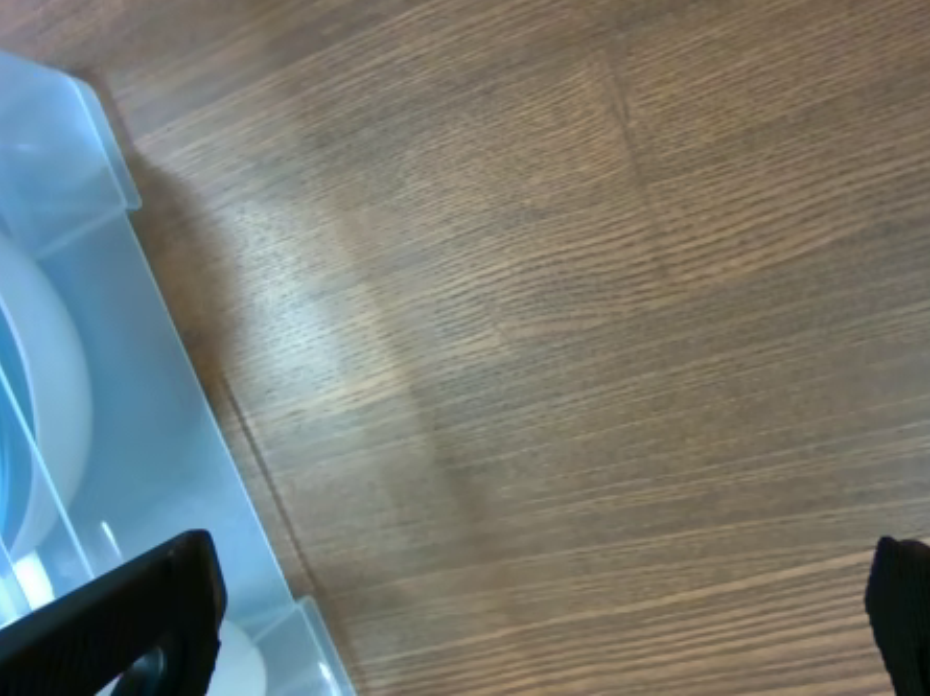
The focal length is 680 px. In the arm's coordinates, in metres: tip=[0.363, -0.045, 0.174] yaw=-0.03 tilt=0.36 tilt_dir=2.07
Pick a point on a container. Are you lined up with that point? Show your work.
Container: pixel (9, 149)
Where the gripper would land: (650, 352)
Offset right in the picture ≈ -0.245 m
Offset up in the picture ≈ 0.079 m
Picture right, in the arm's axes = (cos(yaw), sin(yaw)) = (cos(-0.03), sin(-0.03)) = (1.000, -0.030)
Picture up, in the arm's axes = (-sin(yaw), cos(yaw)) = (0.030, 1.000)
Move = offset right × picture right + offset up × picture up = -0.245 × (1.000, -0.030) + 0.079 × (0.030, 1.000) = (-0.243, 0.086) m
Target = tip + move = (0.363, -0.045) + (-0.243, 0.086) = (0.120, 0.041) m
Distance to move = √((-0.243)² + 0.086²) = 0.258 m
Lined up (within 0.02 m)? 0.258 ≥ 0.02, so no
